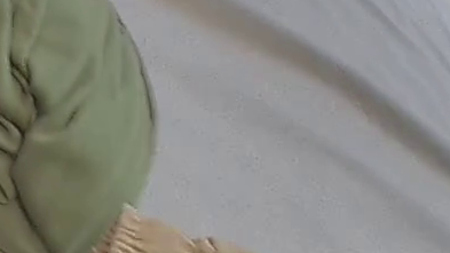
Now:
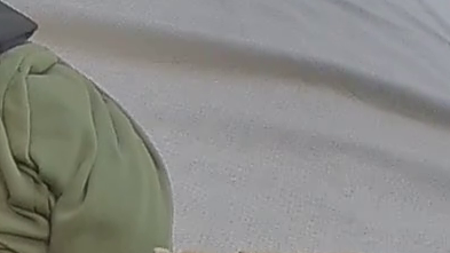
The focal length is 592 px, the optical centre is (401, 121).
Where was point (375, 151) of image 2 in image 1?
[364, 170]
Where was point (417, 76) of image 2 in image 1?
[425, 108]
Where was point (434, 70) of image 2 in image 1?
[442, 107]
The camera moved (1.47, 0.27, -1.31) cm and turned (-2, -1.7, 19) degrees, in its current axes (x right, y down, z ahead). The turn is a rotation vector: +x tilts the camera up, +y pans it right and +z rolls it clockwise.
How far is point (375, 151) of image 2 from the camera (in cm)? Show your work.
Same point in image 1: (364, 170)
Lens distortion: small
With the camera's turn undone = (364, 170) rotated by (2, 1.7, -19) degrees = (396, 156)
Parallax in x = 396 - 375 = 21 px
Pixels from centre = 396 - 401 = -5 px
Depth = (focal length * move right - pixels from centre * move ahead) / parallax = (592 * 1.47 - (-5) * (-1.31)) / 21 = (870.24 - 6.55) / 21 = 863.69 / 21 = 41.1 cm
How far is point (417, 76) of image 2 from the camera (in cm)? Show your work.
Same point in image 1: (425, 108)
Lens distortion: small
With the camera's turn undone = (425, 108) rotated by (2, 1.7, -19) degrees = (433, 78)
Parallax in x = 433 - 417 = 16 px
Pixels from centre = 433 - 401 = 32 px
Depth = (focal length * move right - pixels from centre * move ahead) / parallax = (592 * 1.47 - 32 * (-1.31)) / 16 = (870.24 - (-41.92)) / 16 = 912.16 / 16 = 57.0 cm
